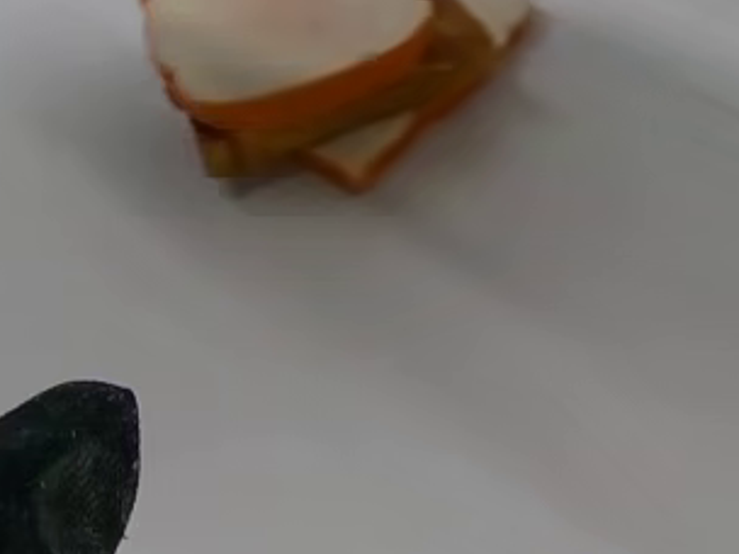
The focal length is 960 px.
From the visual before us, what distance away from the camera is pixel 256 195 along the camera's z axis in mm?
362

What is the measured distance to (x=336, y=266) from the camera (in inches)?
13.05

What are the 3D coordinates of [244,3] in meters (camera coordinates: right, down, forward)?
(-0.048, -0.104, 0.371)

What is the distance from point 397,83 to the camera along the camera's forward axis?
34.7cm

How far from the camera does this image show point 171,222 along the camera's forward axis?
0.36 m

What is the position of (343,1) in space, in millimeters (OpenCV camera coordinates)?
(-9, -102, 361)

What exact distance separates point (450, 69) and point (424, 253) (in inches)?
2.86

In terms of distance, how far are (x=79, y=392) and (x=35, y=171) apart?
31.7 centimetres

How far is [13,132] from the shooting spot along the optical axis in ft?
1.34

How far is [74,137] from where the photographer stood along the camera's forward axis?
0.40 m

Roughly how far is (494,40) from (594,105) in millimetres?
46

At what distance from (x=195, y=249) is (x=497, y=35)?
14.6cm

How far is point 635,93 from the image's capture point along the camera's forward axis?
37.3 cm

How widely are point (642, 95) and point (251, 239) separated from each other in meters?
0.16

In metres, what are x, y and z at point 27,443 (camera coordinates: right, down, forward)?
(-0.029, 0.014, 0.080)

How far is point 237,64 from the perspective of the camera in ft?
1.13

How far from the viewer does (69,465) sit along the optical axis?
81mm
